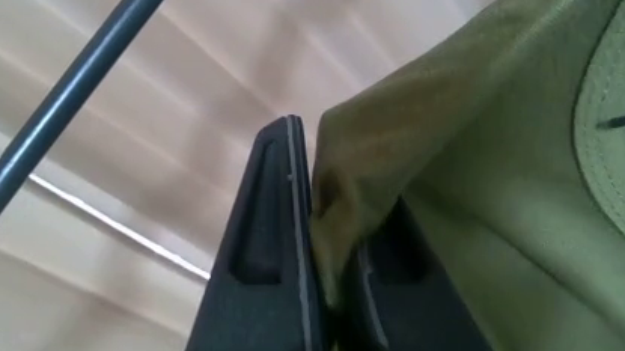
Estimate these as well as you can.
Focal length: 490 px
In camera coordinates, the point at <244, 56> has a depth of 24 inches.
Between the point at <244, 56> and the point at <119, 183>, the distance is 9 inches.
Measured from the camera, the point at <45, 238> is 22 inches away.
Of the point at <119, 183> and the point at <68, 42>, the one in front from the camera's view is the point at <68, 42>.
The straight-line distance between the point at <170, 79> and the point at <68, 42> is 5 inches.
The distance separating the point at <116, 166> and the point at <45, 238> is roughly 5 inches.
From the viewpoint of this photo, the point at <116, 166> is 23 inches away.
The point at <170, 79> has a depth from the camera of 23 inches.
